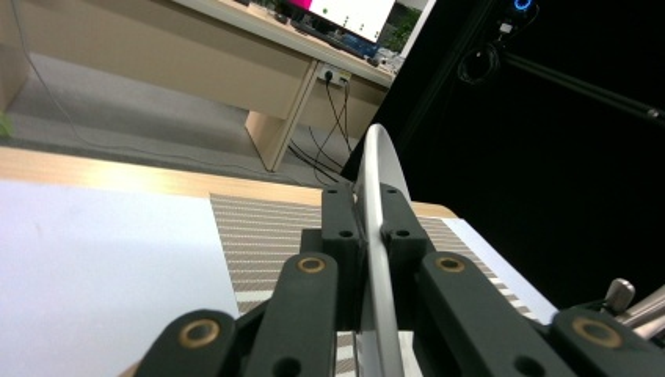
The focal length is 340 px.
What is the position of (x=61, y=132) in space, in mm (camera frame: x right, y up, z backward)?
(-1162, 245, -1452)

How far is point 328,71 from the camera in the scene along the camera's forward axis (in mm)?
1703

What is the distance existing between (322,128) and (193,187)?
151.5 cm

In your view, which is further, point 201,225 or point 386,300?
point 201,225

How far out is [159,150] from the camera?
65.35 inches

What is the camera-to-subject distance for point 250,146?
210.4 cm

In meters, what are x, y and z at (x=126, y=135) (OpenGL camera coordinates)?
(-0.997, 0.261, -1.640)

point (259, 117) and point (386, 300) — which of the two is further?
point (259, 117)

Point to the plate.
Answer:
(377, 189)

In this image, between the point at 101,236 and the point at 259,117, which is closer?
the point at 101,236

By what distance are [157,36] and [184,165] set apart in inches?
22.63

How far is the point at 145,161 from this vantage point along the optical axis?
60.47 inches

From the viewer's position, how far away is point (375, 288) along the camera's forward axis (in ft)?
0.250

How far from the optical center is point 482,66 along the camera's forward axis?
1.413 m

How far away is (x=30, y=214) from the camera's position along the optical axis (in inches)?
11.32

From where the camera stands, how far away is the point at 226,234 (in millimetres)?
369

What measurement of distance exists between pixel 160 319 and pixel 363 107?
178.3 centimetres

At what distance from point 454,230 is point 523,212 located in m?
0.786
